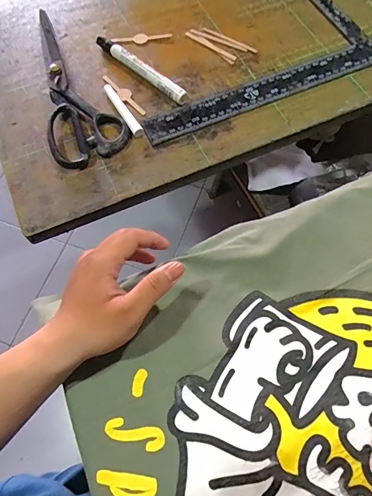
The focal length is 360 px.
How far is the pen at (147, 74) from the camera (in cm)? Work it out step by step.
Opposite edges: (97, 37), (185, 100)
Real span parallel to the image plane ≈ 13.0 cm
Apparent span = √((185 - 97)² + (100 - 37)²) = 108 px
Distance from the camera = focal length · real span / apparent span = 360 · 13.0 / 108 = 43.3 cm
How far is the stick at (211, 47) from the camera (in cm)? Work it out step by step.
Opposite edges: (185, 32), (236, 59)
Real span parallel to the image plane ≈ 7.3 cm
Apparent span = √((236 - 185)² + (59 - 32)²) = 58 px
Distance from the camera = focal length · real span / apparent span = 360 · 7.3 / 58 = 45.3 cm
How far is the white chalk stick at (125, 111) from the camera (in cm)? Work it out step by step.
Opposite edges: (106, 84), (140, 135)
Real span parallel to the image plane ≈ 7.0 cm
Apparent span = √((140 - 106)² + (135 - 84)²) = 61 px
Distance from the camera = focal length · real span / apparent span = 360 · 7.0 / 61 = 41.3 cm
